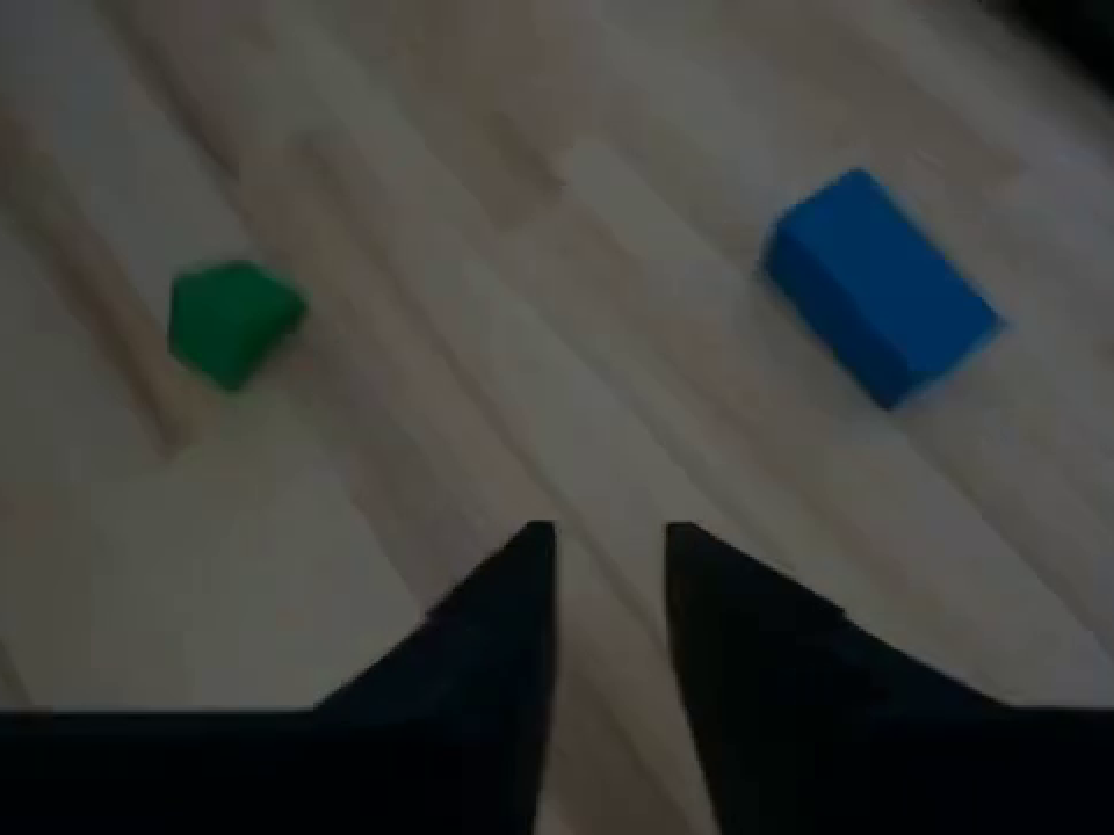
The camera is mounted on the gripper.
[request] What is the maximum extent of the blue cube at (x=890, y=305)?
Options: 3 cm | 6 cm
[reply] 6 cm
